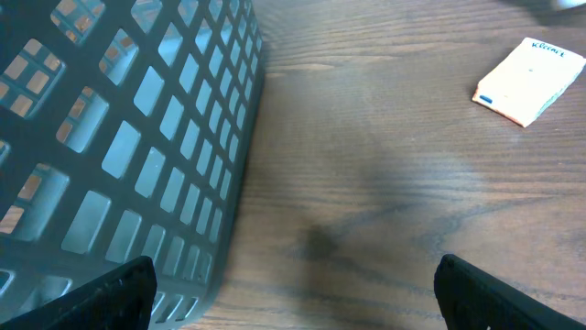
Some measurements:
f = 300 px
fingertips to the basket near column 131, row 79, forward component along the gripper's axis only (m)? Tell me briefly.
0.070 m in the pointing direction.
lateral/vertical alignment correction for the basket
(in m) Answer in a sentence.
Move the gripper 0.075 m to the left and 0.048 m up.
